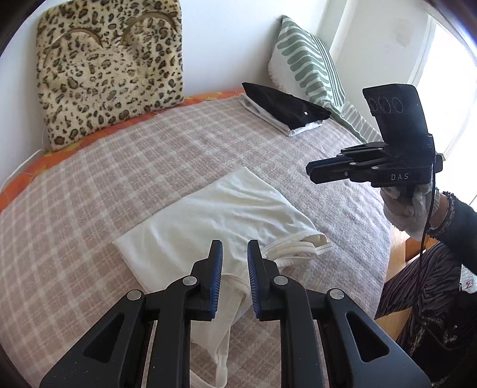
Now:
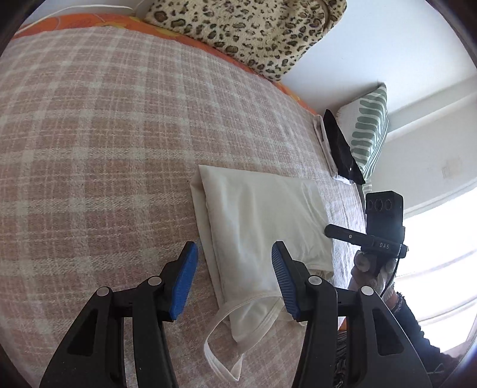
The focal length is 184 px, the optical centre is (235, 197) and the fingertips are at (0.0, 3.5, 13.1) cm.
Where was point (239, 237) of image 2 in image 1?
[158, 276]
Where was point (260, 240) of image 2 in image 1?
[177, 262]
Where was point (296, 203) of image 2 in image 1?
[215, 206]
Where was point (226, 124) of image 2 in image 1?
[136, 187]
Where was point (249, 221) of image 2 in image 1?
[163, 255]
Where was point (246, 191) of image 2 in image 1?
[150, 234]
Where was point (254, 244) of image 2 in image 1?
[176, 269]
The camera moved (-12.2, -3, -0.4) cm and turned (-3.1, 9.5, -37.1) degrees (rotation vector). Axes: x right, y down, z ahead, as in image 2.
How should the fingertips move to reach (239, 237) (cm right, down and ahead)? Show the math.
Match in image 1: (158, 276)
Lens distortion: too large to triangulate
Depth: about 13.6 cm
Right of the camera = (x - centre x) * depth / focal length = (239 - 235) * 13.6 / 184 = 0.3 cm
Down from the camera = (y - centre y) * depth / focal length = (237 - 197) * 13.6 / 184 = 3.0 cm
Offset = (right, down, depth) - fingertips = (0.3, 3.0, 13.6) - (0.0, 3.5, 13.1) = (0.3, -0.5, 0.5) cm
Would the fingertips close on that exact spot? maybe
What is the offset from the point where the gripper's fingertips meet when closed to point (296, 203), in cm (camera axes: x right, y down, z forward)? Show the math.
Match in image 1: (215, 206)
Lens distortion: small
With the camera's turn undone = (215, 206) rotated by (3.1, -9.5, 37.1) degrees = (187, 173)
Disparity in x = 187 - 296 = -109 px
Pixels from centre = 187 - 235 = -48 px
Depth = (focal length * move right - pixels from centre * move ahead) / disparity = (184 * (-12.2) - (-48) * (-0.4)) / (-109) = (-2244.8 - 19.2) / (-109) = -2264 / (-109) = 20.8 cm
Right of the camera: about 7.2 cm
Down from the camera: about 0.6 cm
Offset = (right, down, depth) - fingertips = (7.2, 0.6, 20.8) - (0.0, 3.5, 13.1) = (7.2, -2.9, 7.7) cm
Would the fingertips close on that exact spot? no
